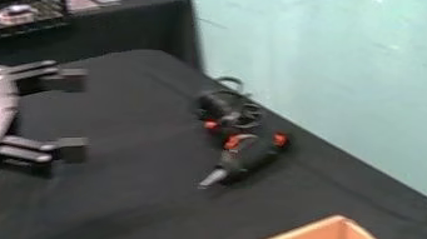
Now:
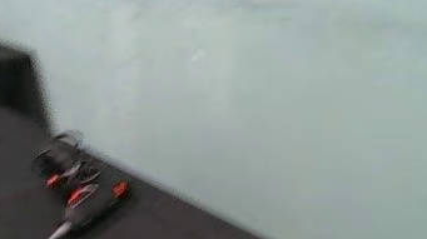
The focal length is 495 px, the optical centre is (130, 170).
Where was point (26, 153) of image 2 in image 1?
[184, 95]
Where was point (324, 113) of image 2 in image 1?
out of view
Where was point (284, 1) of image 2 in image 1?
out of view
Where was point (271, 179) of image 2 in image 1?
out of view
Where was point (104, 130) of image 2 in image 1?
[261, 79]
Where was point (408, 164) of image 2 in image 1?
out of view
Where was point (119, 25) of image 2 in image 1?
out of view
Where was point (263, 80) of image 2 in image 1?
out of view
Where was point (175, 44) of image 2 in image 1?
out of view
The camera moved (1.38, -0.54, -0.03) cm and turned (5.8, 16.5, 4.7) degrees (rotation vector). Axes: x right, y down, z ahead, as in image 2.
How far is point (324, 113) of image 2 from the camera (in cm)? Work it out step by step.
Match in image 1: out of view, so can't triangulate
Estimated depth ≈ 67.0 cm
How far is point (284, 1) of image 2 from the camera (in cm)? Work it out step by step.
Match in image 1: out of view, so can't triangulate
Estimated depth ≈ 67.0 cm
